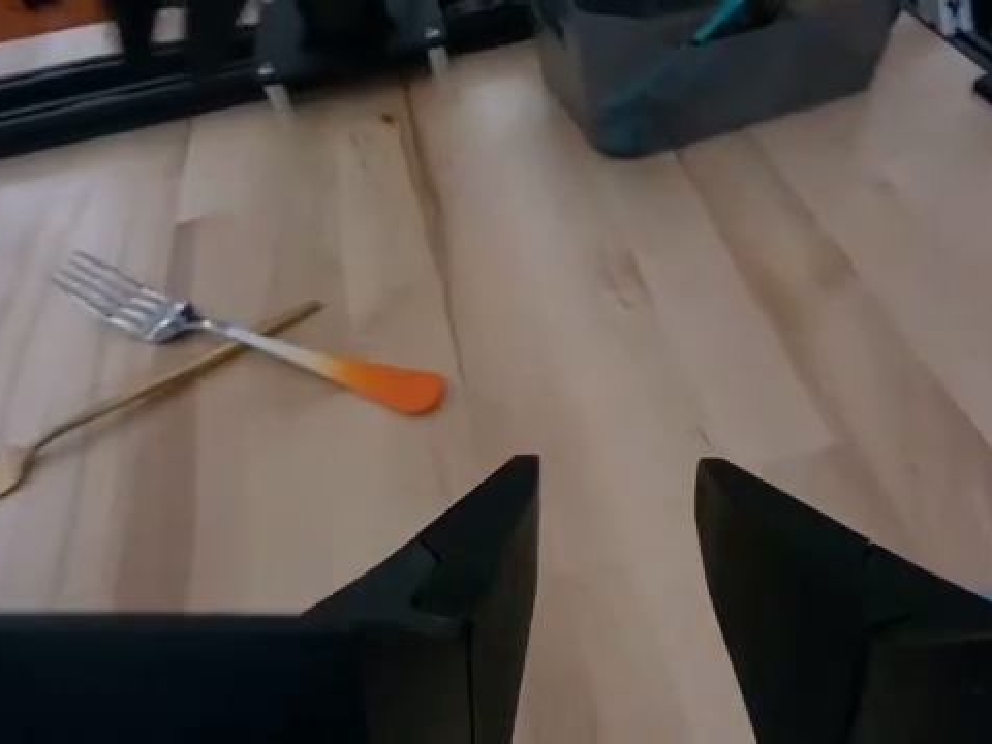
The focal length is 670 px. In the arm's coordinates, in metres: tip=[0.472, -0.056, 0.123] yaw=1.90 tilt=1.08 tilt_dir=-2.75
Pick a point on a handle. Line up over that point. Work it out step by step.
Handle: pixel (286, 319)
Going straight down, the gripper lands at: (651, 714)
Offset right in the picture ≈ -0.158 m
Offset up in the picture ≈ 0.172 m
Picture right, in the arm's axes = (cos(yaw), sin(yaw)) = (cos(1.90), sin(1.90)) = (-0.323, 0.946)
Picture up, in the arm's axes = (-sin(yaw), cos(yaw)) = (-0.946, -0.323)
Move = offset right × picture right + offset up × picture up = -0.158 × (-0.323, 0.946) + 0.172 × (-0.946, -0.323) = (-0.112, -0.205) m
New position = tip + move = (0.472, -0.056) + (-0.112, -0.205) = (0.360, -0.261) m
Length of the move = √((-0.112)² + (-0.205)²) = 0.234 m
Lined up before the move (within 0.02 m)? 0.234 ≥ 0.02, so no
